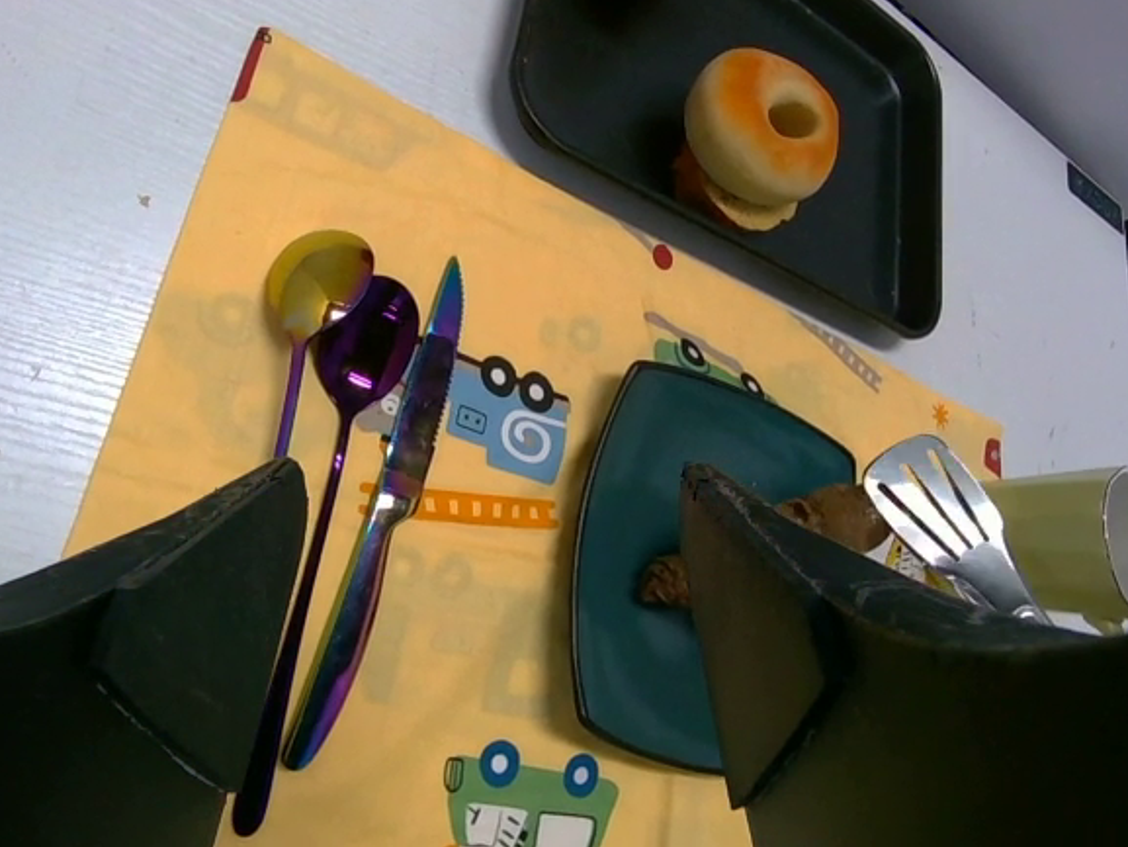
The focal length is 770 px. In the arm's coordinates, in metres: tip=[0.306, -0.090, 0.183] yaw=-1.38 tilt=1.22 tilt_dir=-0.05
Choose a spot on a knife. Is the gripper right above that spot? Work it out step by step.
Knife: at (386, 503)
Spot straight below the gripper: (259, 535)
Gap right in the picture ≈ 0.048 m
Gap up in the picture ≈ 0.015 m
Picture right, in the arm's axes = (cos(yaw), sin(yaw)) = (cos(-1.38), sin(-1.38)) = (0.190, -0.982)
Picture up, in the arm's axes = (-sin(yaw), cos(yaw)) = (0.982, 0.190)
Move = gap right × picture right + gap up × picture up = 0.048 × (0.190, -0.982) + 0.015 × (0.982, 0.190) = (0.024, -0.044) m
Goal = tip + move = (0.306, -0.090) + (0.024, -0.044) = (0.330, -0.134) m
Length of the move = √(0.024² + (-0.044)²) = 0.050 m
Lined up (within 0.02 m)? 0.050 ≥ 0.02, so no
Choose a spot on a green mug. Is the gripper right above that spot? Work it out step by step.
Green mug: at (1080, 542)
Spot straight below the gripper: (259, 535)
Gap right in the picture ≈ 0.396 m
Gap up in the picture ≈ 0.006 m
Picture right, in the arm's axes = (cos(yaw), sin(yaw)) = (cos(-1.38), sin(-1.38)) = (0.190, -0.982)
Picture up, in the arm's axes = (-sin(yaw), cos(yaw)) = (0.982, 0.190)
Move = gap right × picture right + gap up × picture up = 0.396 × (0.190, -0.982) + 0.006 × (0.982, 0.190) = (0.081, -0.388) m
Goal = tip + move = (0.306, -0.090) + (0.081, -0.388) = (0.387, -0.478) m
Length of the move = √(0.081² + (-0.388)²) = 0.396 m
Lined up (within 0.02 m)? 0.396 ≥ 0.02, so no
